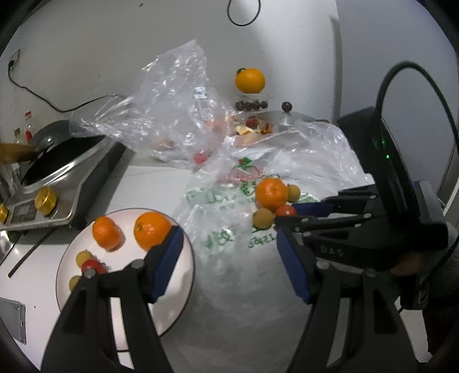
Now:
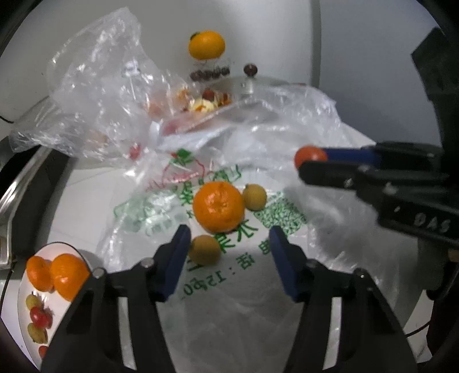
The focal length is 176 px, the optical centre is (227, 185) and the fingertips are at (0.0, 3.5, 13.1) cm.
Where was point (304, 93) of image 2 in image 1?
[327, 128]
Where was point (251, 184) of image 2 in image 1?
[291, 184]
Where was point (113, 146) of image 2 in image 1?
[178, 151]
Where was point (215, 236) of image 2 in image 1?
[270, 210]
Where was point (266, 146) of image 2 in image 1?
[299, 163]
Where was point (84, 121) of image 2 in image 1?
[154, 125]
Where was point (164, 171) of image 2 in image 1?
[231, 171]
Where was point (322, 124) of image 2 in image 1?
[337, 150]
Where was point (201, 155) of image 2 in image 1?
[257, 164]
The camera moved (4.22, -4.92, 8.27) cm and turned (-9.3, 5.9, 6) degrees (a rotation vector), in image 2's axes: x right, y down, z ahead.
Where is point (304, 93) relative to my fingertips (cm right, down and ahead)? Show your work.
Same point in image 1: (327, 128)
Lens distortion: too large to triangulate
Depth by eye ~ 18.0 cm
Right of the camera ~ 9.5 cm
Down from the camera ~ -11.4 cm
Offset = (right, down, depth) - fingertips = (9.5, -11.4, 18.0) - (0.0, 3.5, 13.1) = (9.5, -14.9, 4.9) cm
Would closing now pinch that exact spot? no
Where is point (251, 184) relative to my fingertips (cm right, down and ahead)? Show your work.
Same point in image 1: (291, 184)
Lens distortion: small
Corrected for the turn = (291, 184) rotated by (9.3, -5.9, -6) degrees = (270, 150)
Disparity in y = 150 - 184 = -34 px
Pixels from centre = 150 - 185 = -35 px
Depth = (focal length * move down - pixels from centre * move ahead) / disparity = (176 * (-4.92) - (-35) * 8.27) / (-34) = (-865.92 - (-289.45)) / (-34) = -576.47 / (-34) = 17.0 cm
Right of the camera = (x - centre x) * depth / focal length = (251 - 227) * 17.0 / 176 = 2.3 cm
Down from the camera = (y - centre y) * depth / focal length = (184 - 185) * 17.0 / 176 = -0.1 cm
Offset = (right, down, depth) - fingertips = (2.3, -0.1, 17.0) - (0.0, 3.5, 13.1) = (2.3, -3.6, 3.9) cm
Would closing now pinch that exact spot? no
